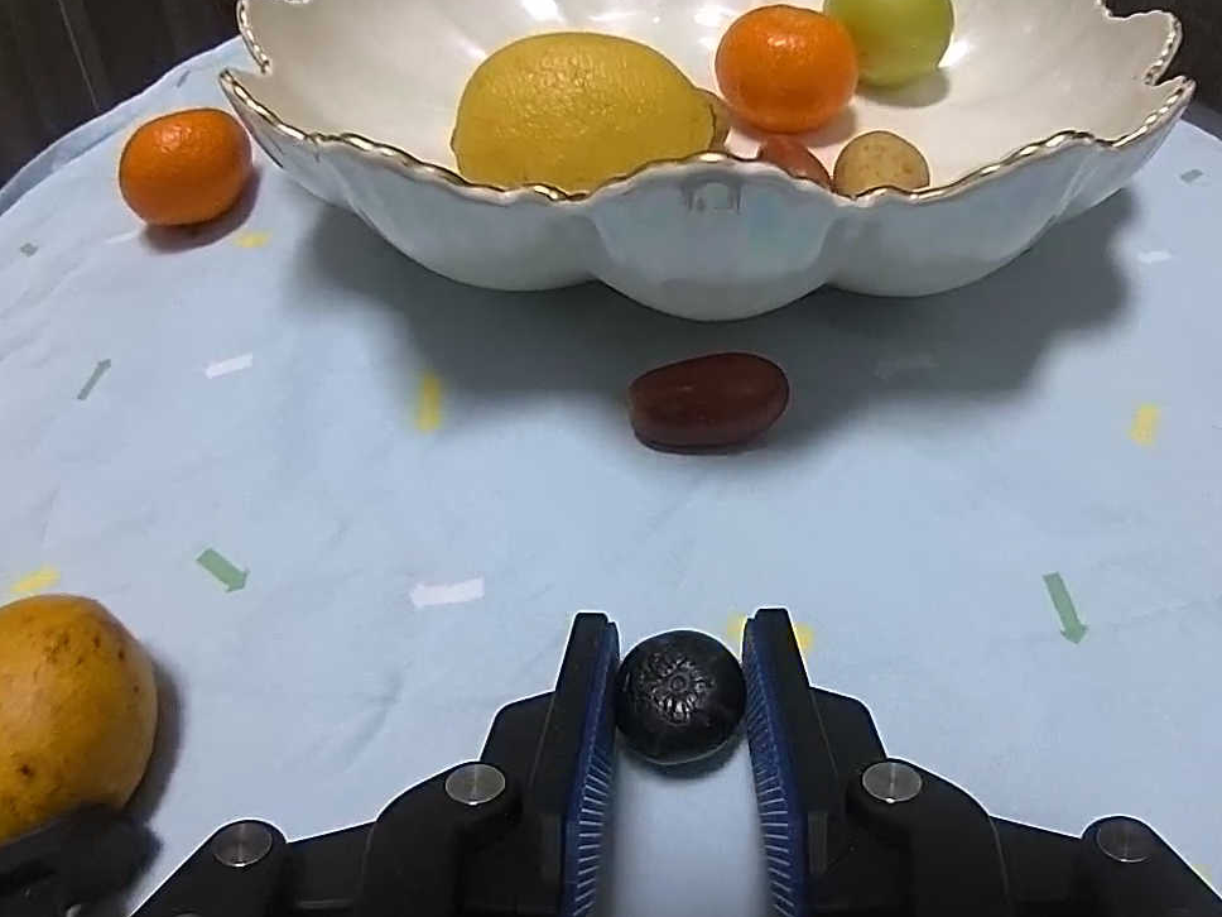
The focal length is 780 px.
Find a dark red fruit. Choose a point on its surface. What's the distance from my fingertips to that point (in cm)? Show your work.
Where the fingertips would meet: pixel (684, 646), depth ≈ 12.9 cm
Dark red fruit: pixel (707, 399), depth ≈ 15.8 cm
Ahead = object depth - fingertip depth = 15.8 - 12.9 = 2.9 cm
Right of the fingertips ≈ 0.5 cm
Down from the fingertips ≈ -4.3 cm
Distance = √(ahead² + right² + down²) = √(2.9² + 0.5² + (-4.3)²) = 5.2 cm
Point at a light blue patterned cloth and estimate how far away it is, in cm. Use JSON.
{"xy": [1107, 471], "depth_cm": 15.8}
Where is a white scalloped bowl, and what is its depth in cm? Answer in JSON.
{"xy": [703, 267], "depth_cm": 13.3}
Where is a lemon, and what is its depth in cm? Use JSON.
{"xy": [585, 109], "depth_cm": 15.9}
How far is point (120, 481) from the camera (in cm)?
15.5
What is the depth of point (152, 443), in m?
0.163
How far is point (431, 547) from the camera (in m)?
0.148
